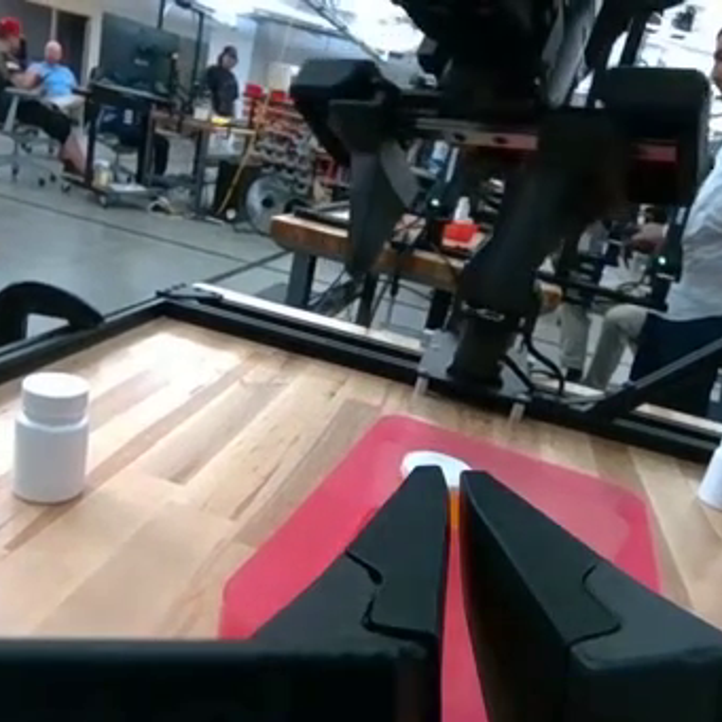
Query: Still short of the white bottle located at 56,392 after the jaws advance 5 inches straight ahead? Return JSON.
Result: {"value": true}
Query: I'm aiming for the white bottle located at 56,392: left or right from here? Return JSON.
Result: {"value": "left"}
